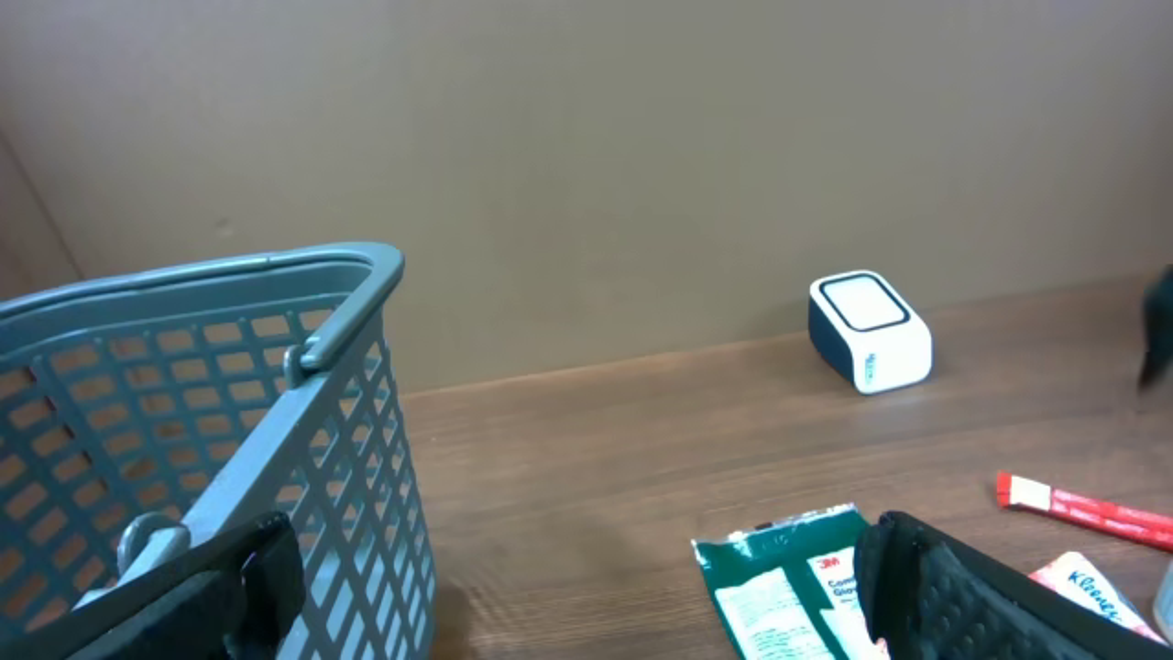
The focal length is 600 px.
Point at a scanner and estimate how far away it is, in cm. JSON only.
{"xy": [871, 330], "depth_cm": 61.1}
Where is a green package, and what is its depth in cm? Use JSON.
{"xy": [779, 578], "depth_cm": 42.3}
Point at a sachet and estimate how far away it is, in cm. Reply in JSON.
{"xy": [1091, 514], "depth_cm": 43.5}
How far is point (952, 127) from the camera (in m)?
0.651
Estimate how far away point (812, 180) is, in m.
0.671
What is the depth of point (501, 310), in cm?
72.5
